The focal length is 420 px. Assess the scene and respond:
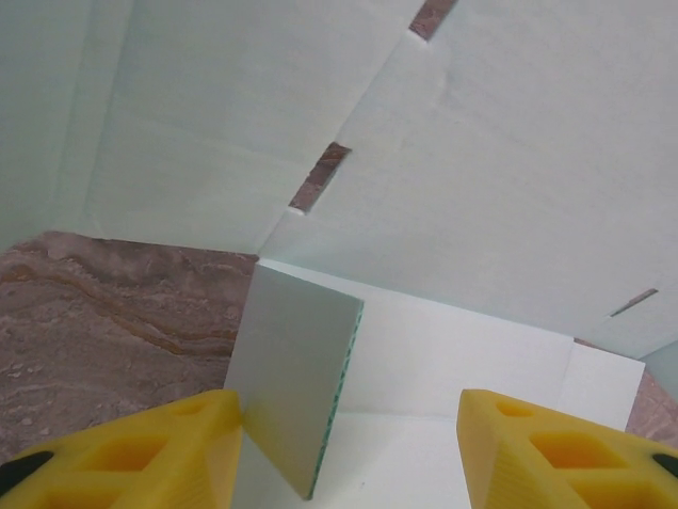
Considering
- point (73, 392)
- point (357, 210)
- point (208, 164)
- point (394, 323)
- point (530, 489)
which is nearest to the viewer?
point (530, 489)

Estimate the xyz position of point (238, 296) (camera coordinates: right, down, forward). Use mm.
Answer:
(-46, 19, 192)

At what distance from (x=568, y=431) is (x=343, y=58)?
0.073m

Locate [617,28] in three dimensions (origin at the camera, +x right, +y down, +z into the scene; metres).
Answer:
(0.051, -0.042, 0.076)

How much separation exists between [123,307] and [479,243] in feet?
0.465

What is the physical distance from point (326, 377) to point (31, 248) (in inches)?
6.09

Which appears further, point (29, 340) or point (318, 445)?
point (29, 340)

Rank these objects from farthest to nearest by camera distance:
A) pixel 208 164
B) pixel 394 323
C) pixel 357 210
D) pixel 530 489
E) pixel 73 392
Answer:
1. pixel 73 392
2. pixel 394 323
3. pixel 357 210
4. pixel 208 164
5. pixel 530 489

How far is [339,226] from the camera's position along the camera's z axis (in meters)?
0.105

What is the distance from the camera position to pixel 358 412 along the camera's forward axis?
13.1cm

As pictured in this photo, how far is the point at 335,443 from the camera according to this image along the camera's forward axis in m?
0.127

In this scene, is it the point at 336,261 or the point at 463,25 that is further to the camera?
the point at 336,261

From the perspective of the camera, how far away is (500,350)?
16.7cm

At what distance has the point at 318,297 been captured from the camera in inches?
3.20

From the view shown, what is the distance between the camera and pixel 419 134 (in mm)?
86

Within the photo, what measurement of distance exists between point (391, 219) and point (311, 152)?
3.0cm

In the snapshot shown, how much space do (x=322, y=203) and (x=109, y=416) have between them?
0.125 meters

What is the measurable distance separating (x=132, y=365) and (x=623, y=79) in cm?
18.0

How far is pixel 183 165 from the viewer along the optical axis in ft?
0.257

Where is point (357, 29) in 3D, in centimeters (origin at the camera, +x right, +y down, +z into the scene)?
(0.3, -3.7, 6.8)

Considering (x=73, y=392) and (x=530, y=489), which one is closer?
(x=530, y=489)

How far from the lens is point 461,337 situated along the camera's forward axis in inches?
6.03

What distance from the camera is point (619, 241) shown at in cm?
13.3
